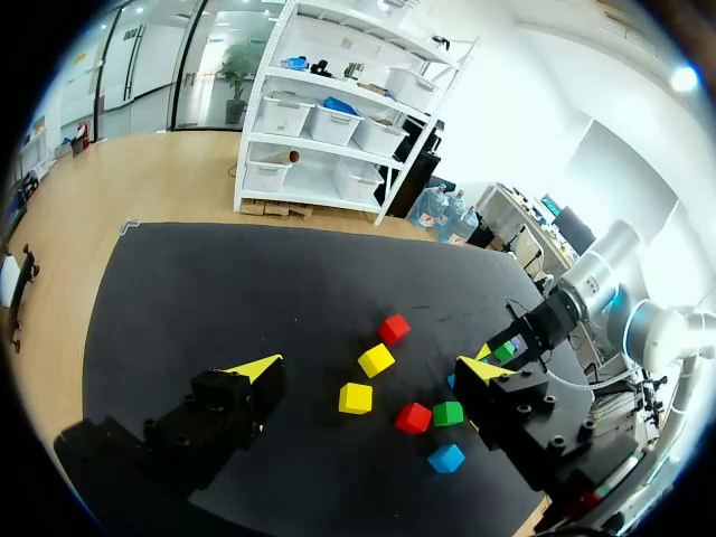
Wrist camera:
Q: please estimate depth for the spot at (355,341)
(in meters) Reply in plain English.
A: The spot at (355,341) lies at roughly 0.316 m from the camera.
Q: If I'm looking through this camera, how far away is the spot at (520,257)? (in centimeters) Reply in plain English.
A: The spot at (520,257) sits 193.0 cm from the camera.
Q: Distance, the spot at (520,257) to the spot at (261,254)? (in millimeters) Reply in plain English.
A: The actual distance between the spot at (520,257) and the spot at (261,254) is close to 2279 mm.
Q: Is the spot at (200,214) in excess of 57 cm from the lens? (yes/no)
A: yes
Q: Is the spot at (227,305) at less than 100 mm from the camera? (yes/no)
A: no
